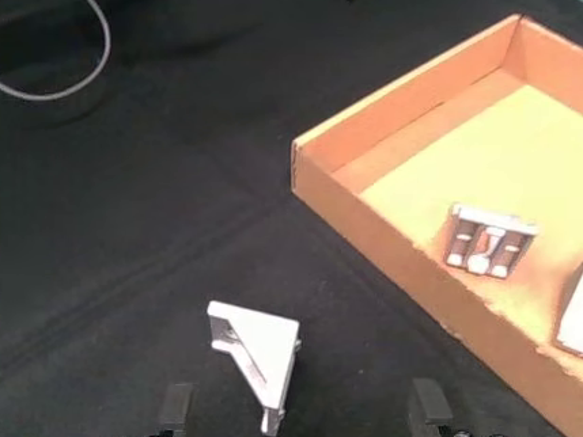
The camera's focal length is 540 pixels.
Input: Is the distance from the camera to the table seen at [33, 274] smaller than the distance from the camera to the point at [133, 25]? (Y/N)
Output: Y.
Input: Work out how far the point at [212, 240] is from the table seen at [33, 274]. I need it in metres. A rough figure will do.
Output: 0.10 meters.
Input: Give me the depth of the point at [252, 125]. I need it in metres. A rough figure will do.
Output: 0.35 meters.
Input: What depth would a depth sensor at the camera report for the point at [465, 386] in metres? A rough figure will do.
Output: 0.25 meters.
Input: What's the camera's distance to the point at [207, 296] in metres? A rough figure will do.
Output: 0.27 meters.
Input: Tell which is farther away: the point at [330, 395] or the point at [212, 240].
Output: The point at [212, 240].
